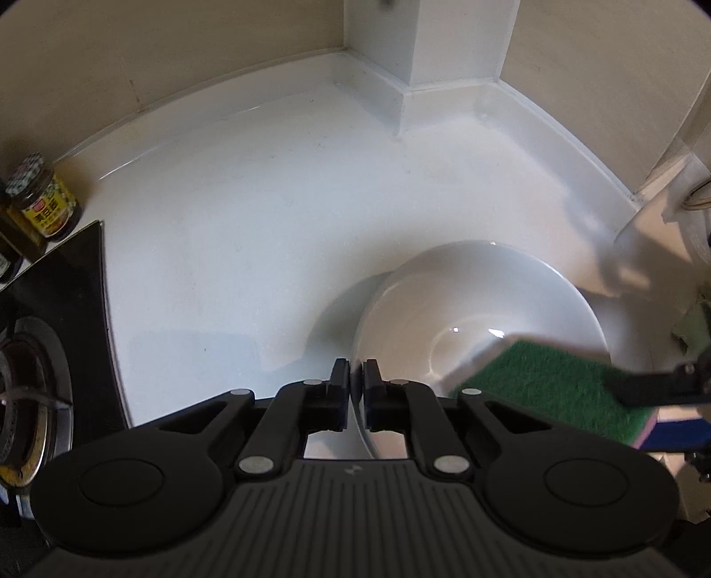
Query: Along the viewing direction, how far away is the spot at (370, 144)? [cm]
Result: 33.9
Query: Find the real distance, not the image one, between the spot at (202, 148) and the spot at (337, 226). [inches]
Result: 8.0
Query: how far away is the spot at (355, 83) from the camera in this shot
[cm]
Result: 37.2
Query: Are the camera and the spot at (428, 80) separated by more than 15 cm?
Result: Yes
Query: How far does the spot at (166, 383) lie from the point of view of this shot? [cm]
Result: 21.3
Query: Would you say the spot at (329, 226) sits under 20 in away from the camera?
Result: Yes
